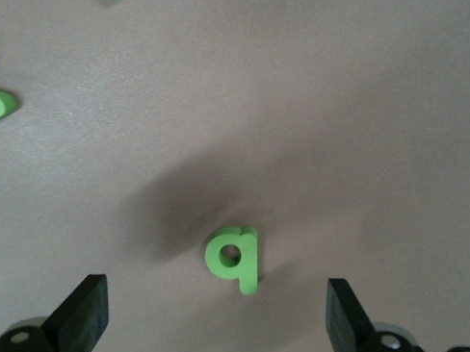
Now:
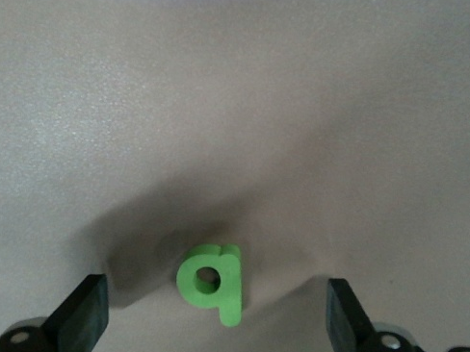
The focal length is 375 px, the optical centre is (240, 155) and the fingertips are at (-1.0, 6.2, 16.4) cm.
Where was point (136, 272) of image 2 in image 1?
[169, 246]
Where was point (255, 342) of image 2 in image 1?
[269, 310]
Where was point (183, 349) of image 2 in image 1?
[208, 314]
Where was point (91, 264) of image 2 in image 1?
[130, 236]
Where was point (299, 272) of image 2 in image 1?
[307, 249]
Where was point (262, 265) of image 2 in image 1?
[276, 242]
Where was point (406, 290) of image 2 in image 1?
[397, 269]
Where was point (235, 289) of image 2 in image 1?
[252, 264]
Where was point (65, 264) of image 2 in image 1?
[107, 238]
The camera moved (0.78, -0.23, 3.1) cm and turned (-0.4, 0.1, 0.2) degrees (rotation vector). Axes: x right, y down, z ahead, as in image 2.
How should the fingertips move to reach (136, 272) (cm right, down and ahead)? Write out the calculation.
Same point in image 1: (169, 246)
Lens distortion: small
Corrected for the turn = (169, 246) rotated by (0.4, -0.1, -0.2) degrees = (169, 244)
Parallax in x = 169 - 136 = 33 px
Pixels from centre = 169 - 240 = -71 px
Depth = (focal length · move right - pixels from centre · move ahead) / parallax = (375 · 0.78 - (-71) · 3.1) / 33 = (292.5 - (-220.1)) / 33 = 512.6 / 33 = 15.5 cm
Right of the camera = (x - centre x) · depth / focal length = (136 - 240) · 15.5 / 375 = -4.3 cm
Down from the camera = (y - centre y) · depth / focal length = (272 - 155) · 15.5 / 375 = 4.8 cm
Offset = (right, down, depth) - fingertips = (-4.3, 4.8, 15.5) - (-1.0, 6.2, 16.4) = (-3.3, -1.4, -0.9) cm
Between the fingers? maybe
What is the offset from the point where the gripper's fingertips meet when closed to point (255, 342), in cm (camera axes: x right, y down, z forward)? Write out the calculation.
Same point in image 1: (269, 310)
Lens distortion: small
Corrected for the turn = (269, 310) rotated by (0.4, -0.1, -0.2) degrees = (269, 307)
Parallax in y = 307 - 342 = -35 px
Pixels from centre = 307 - 155 = 152 px
Depth = (focal length · move down - pixels from centre · move ahead) / parallax = (375 · (-0.23) - 152 · 3.1) / (-35) = (-86.25 - 471.2) / (-35) = -557.45 / (-35) = 15.9 cm
Right of the camera = (x - centre x) · depth / focal length = (255 - 240) · 15.9 / 375 = 0.6 cm
Down from the camera = (y - centre y) · depth / focal length = (342 - 155) · 15.9 / 375 = 7.9 cm
Offset = (right, down, depth) - fingertips = (0.6, 7.9, 15.9) - (-1.0, 6.2, 16.4) = (1.6, 1.7, -0.5) cm
Between the fingers? no
